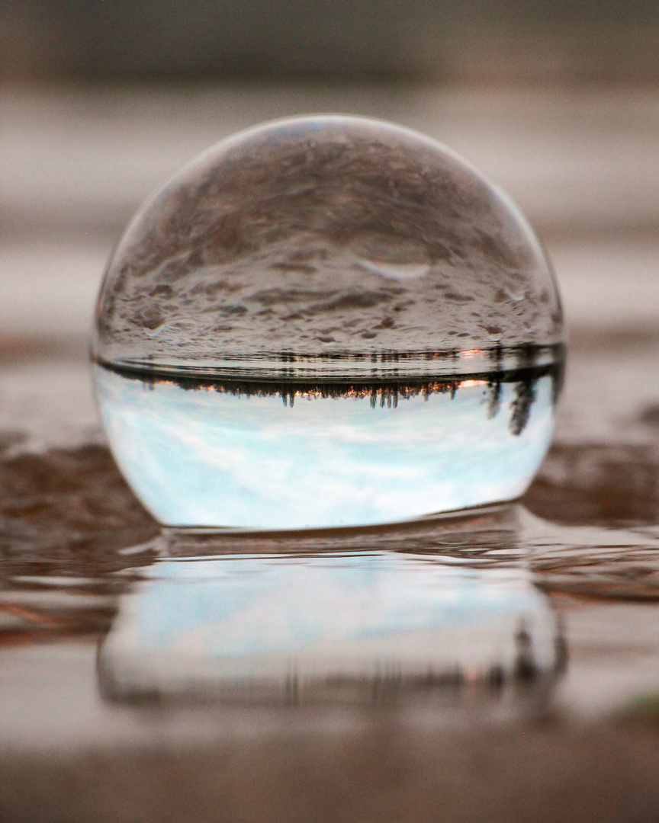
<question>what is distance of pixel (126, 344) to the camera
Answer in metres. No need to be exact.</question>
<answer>It's roughly 0.27 m from the lens.</answer>
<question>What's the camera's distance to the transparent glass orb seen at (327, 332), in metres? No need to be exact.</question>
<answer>About 0.25 m from the camera.</answer>
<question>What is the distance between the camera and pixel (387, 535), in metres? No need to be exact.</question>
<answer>Estimated at 0.26 m.</answer>
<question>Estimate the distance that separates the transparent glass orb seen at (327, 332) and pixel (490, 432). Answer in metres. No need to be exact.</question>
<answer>The distance is about 0.03 m.</answer>
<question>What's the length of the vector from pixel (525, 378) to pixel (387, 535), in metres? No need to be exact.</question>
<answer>It comes to 0.04 m.</answer>
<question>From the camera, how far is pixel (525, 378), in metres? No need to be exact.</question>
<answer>It's roughly 0.27 m from the lens.</answer>
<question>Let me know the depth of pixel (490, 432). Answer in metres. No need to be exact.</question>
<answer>0.26 m or so.</answer>
